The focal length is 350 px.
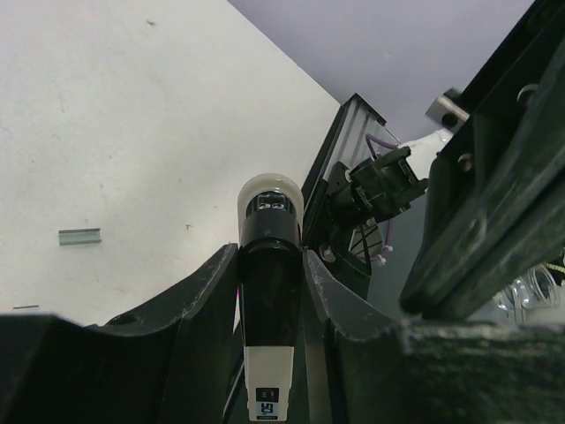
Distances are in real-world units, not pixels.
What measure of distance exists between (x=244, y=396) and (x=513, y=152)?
0.085 meters

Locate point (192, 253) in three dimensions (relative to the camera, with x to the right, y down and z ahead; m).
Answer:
(-0.100, 0.043, 0.393)

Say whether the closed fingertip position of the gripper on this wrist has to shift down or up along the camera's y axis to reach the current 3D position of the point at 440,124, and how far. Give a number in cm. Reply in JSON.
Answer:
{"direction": "up", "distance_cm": 5.7}

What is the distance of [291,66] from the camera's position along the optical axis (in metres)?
0.647

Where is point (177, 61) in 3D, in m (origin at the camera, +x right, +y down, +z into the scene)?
(-0.149, -0.222, 0.495)

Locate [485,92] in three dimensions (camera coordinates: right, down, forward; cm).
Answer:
(8.3, -5.0, 14.0)

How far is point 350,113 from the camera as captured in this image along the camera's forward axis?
693 millimetres

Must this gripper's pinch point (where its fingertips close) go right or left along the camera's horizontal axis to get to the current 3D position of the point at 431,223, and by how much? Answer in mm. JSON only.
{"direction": "right", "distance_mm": 54}

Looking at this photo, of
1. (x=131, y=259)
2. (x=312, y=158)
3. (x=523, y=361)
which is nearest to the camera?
(x=523, y=361)

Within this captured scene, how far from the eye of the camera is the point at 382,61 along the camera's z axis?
65.0 cm

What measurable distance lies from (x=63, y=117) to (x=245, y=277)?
0.371 meters

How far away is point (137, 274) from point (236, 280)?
0.284 m

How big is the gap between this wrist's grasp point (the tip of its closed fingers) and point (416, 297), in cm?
7.0

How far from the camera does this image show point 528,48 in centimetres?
11.2

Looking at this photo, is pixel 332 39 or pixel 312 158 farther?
pixel 332 39

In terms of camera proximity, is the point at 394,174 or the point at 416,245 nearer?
the point at 394,174

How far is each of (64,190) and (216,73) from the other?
0.959 feet

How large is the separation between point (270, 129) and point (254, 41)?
0.191 metres

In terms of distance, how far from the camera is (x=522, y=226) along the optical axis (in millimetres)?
84

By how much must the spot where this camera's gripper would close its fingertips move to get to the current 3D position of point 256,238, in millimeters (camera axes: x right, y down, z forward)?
(-5, -8, -11)

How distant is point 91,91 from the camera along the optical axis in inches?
15.85

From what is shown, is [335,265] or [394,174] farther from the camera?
[335,265]

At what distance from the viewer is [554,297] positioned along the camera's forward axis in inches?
27.24

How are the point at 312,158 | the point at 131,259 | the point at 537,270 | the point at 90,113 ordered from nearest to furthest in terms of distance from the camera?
the point at 131,259
the point at 90,113
the point at 312,158
the point at 537,270

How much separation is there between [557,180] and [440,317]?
44 millimetres

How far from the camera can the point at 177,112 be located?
1.505 ft

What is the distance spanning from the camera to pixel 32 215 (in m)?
0.320
